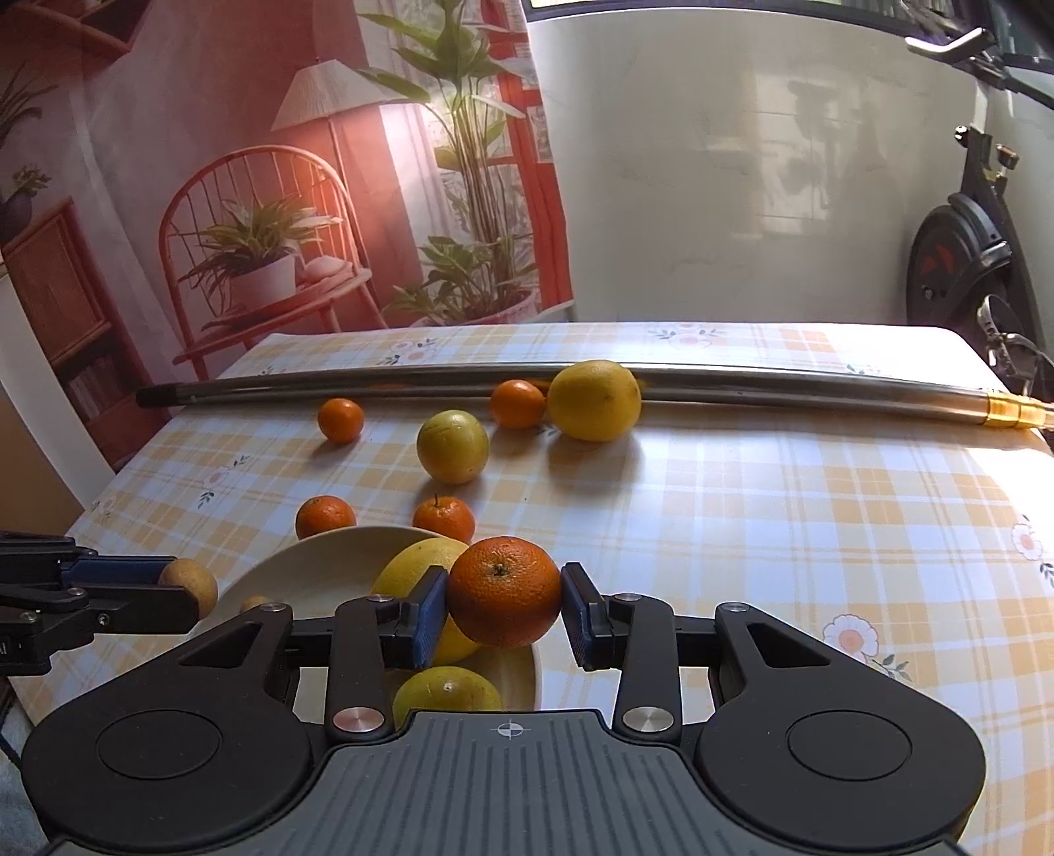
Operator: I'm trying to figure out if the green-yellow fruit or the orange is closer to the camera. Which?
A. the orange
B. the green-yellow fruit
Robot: A
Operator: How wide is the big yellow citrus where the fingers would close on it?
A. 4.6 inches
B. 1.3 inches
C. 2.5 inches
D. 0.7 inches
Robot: C
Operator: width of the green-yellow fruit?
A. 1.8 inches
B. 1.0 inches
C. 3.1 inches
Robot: A
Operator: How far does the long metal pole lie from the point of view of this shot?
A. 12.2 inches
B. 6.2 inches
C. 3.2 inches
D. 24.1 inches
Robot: A
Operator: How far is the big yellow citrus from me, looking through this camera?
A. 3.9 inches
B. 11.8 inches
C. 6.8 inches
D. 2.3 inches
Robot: B
